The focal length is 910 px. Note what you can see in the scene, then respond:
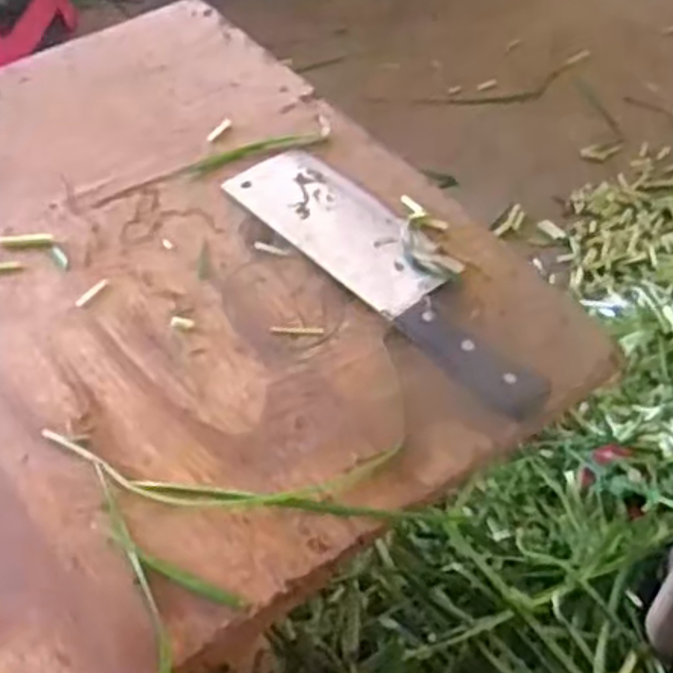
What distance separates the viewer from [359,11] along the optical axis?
5.262 feet

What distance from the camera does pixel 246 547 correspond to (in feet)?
1.502

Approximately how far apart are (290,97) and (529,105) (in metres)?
0.775

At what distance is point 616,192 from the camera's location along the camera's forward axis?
4.160ft

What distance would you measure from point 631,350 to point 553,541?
1.190 ft

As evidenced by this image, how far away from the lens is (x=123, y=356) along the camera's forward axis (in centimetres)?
54.2

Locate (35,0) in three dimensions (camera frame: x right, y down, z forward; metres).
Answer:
(-0.491, -0.548, 1.509)

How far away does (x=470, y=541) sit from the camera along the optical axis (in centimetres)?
68.3

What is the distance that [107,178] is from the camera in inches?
25.52

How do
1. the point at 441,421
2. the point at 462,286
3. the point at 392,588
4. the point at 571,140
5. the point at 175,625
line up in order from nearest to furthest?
the point at 175,625 → the point at 441,421 → the point at 462,286 → the point at 392,588 → the point at 571,140

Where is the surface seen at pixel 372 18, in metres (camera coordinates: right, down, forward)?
(0.063, -0.550, 1.592)

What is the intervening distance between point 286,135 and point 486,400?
278 millimetres

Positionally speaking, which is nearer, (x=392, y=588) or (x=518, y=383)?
(x=518, y=383)

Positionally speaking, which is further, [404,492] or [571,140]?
[571,140]

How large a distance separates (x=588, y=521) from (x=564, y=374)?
282 mm

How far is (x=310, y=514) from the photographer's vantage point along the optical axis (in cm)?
46.9

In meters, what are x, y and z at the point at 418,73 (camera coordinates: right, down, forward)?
(0.132, -0.423, 1.476)

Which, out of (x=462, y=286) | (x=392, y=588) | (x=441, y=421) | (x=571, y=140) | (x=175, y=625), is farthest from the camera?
(x=571, y=140)

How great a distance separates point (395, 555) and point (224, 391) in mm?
233

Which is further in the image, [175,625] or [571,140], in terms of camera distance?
[571,140]

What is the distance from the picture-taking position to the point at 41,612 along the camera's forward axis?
442 millimetres

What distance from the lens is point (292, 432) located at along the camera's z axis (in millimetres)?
504

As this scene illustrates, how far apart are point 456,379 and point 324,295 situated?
0.106m
